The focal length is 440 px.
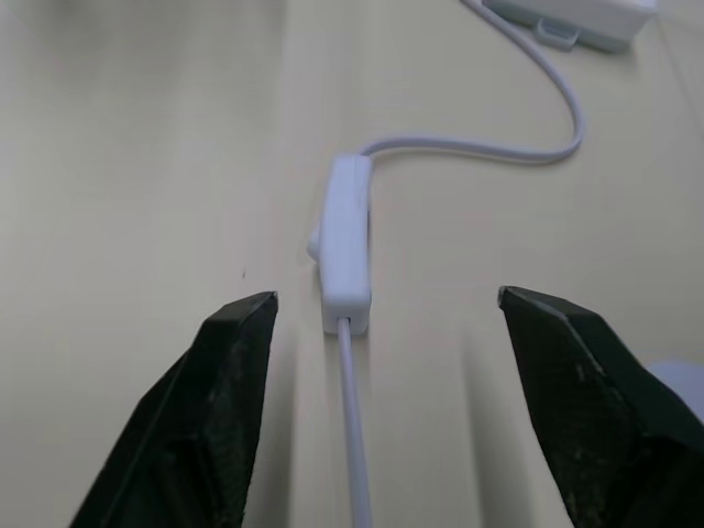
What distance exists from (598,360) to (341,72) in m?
0.179

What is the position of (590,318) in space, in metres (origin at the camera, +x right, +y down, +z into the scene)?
(0.042, 0.010, 0.075)

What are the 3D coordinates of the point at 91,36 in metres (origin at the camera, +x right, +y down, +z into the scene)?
(-0.109, -0.097, 0.184)

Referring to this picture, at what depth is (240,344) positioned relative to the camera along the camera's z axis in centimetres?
7.4

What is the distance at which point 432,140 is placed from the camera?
0.195 metres

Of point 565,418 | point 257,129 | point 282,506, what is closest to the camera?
point 565,418

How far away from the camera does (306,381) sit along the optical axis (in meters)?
0.136

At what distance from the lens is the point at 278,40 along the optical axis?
0.678 feet

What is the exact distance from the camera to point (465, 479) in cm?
13.0

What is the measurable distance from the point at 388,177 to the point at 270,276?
0.066 metres

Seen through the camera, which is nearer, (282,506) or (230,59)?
(282,506)

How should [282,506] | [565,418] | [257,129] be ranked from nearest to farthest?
[565,418]
[282,506]
[257,129]

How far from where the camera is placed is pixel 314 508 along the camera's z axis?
119 mm

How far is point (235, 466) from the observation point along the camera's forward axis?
2.73 inches

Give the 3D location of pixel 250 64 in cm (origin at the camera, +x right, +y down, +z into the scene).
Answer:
(-4.4, -9.1, 19.6)

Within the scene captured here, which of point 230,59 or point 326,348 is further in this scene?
point 230,59

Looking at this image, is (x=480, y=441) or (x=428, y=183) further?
(x=428, y=183)

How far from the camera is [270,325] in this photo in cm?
10.0

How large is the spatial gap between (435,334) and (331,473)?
0.184ft

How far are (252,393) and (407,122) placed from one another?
15.3 cm

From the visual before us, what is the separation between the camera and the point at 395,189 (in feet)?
0.581

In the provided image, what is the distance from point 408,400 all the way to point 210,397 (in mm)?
89

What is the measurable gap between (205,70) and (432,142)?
0.105m
